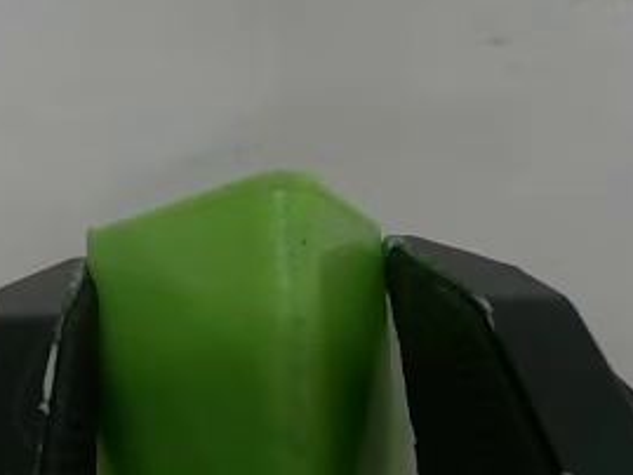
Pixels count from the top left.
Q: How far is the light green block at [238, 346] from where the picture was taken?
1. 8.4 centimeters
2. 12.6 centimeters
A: 1
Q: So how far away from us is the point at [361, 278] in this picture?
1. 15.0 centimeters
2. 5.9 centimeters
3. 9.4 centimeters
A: 3
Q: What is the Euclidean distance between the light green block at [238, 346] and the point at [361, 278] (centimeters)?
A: 1.6 centimeters
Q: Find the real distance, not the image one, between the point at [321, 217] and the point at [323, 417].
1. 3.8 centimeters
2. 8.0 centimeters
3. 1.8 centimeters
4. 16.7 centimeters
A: 3
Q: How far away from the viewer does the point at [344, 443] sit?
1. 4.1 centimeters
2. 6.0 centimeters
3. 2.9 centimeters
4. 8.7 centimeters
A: 4
